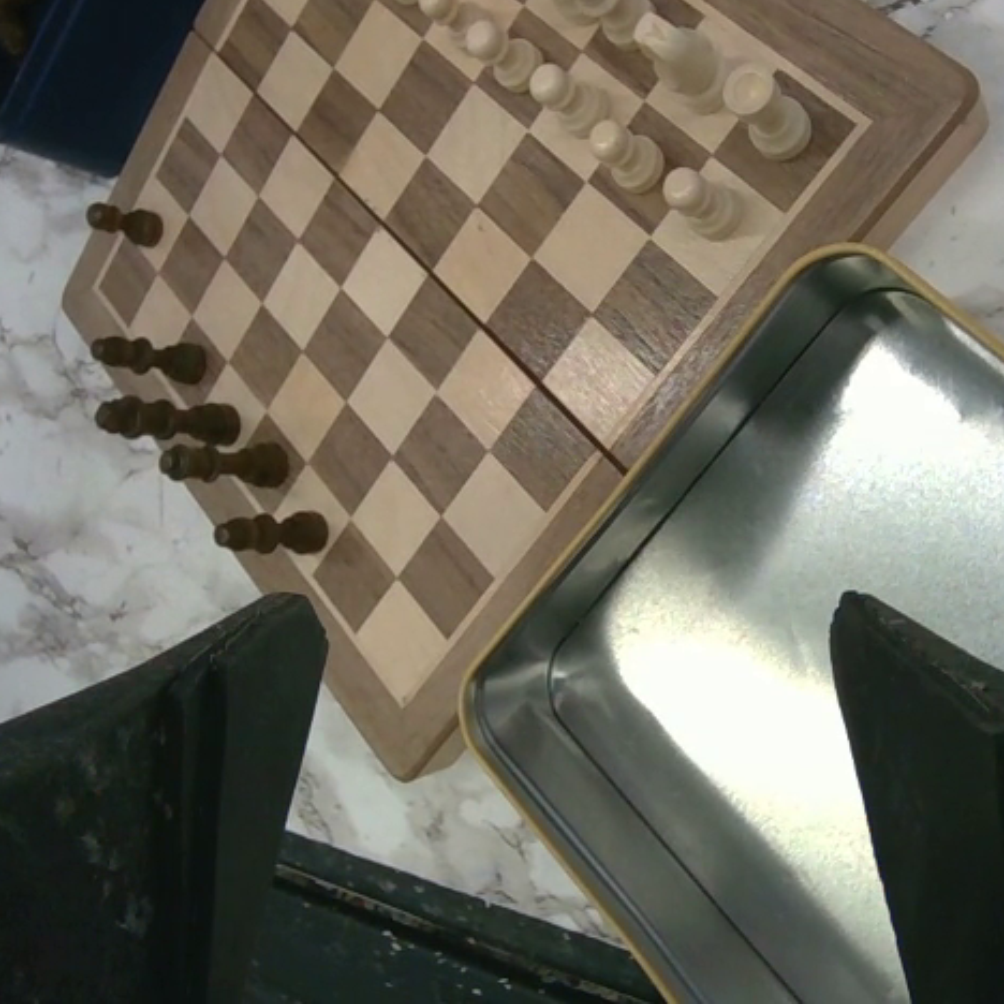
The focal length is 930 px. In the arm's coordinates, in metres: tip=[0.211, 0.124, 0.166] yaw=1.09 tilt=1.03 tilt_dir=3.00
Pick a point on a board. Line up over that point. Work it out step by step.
Board: pixel (462, 312)
Spot straight below the gripper: (836, 583)
Gap right in the image ≈ -0.117 m
Gap up in the image ≈ 0.093 m
Image right, in the arm's axes = (cos(yaw), sin(yaw)) = (cos(1.09), sin(1.09)) = (0.462, 0.887)
Image up, in the arm's axes = (-sin(yaw), cos(yaw)) = (-0.887, 0.462)
Move = gap right × image right + gap up × image up = -0.117 × (0.462, 0.887) + 0.093 × (-0.887, 0.462) = (-0.137, -0.061) m
Goal = tip + move = (0.211, 0.124) + (-0.137, -0.061) = (0.074, 0.063) m
Distance to move = √((-0.137)² + (-0.061)²) = 0.150 m
Lined up before moving (within 0.02 m)? 0.150 ≥ 0.02, so no
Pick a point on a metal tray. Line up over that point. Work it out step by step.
Metal tray: pixel (884, 468)
Spot straight below the gripper: (836, 583)
Gap right in the image ≈ 0.016 m
Gap up in the image ≈ 0.033 m
Image right, in the arm's axes = (cos(yaw), sin(yaw)) = (cos(1.09), sin(1.09)) = (0.462, 0.887)
Image up, in the arm's axes = (-sin(yaw), cos(yaw)) = (-0.887, 0.462)
Move = gap right × image right + gap up × image up = 0.016 × (0.462, 0.887) + 0.033 × (-0.887, 0.462) = (-0.022, 0.029) m
Goal = tip + move = (0.211, 0.124) + (-0.022, 0.029) = (0.189, 0.153) m
Distance to move = √((-0.022)² + 0.029²) = 0.036 m
Lined up before moving (within 0.02 m)? 0.036 ≥ 0.02, so no
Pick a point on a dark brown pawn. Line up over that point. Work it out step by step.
Dark brown pawn: pixel (260, 533)
Spot straight below the gripper: (836, 583)
Gap right in the image ≈ -0.188 m
Gap up in the image ≈ 0.018 m
Image right, in the arm's axes = (cos(yaw), sin(yaw)) = (cos(1.09), sin(1.09)) = (0.462, 0.887)
Image up, in the arm's axes = (-sin(yaw), cos(yaw)) = (-0.887, 0.462)
Move = gap right × image right + gap up × image up = -0.188 × (0.462, 0.887) + 0.018 × (-0.887, 0.462) = (-0.103, -0.158) m
Goal = tip + move = (0.211, 0.124) + (-0.103, -0.158) = (0.108, -0.034) m
Distance to move = √((-0.103)² + (-0.158)²) = 0.189 m
Lined up before moving (within 0.02 m)? 0.189 ≥ 0.02, so no
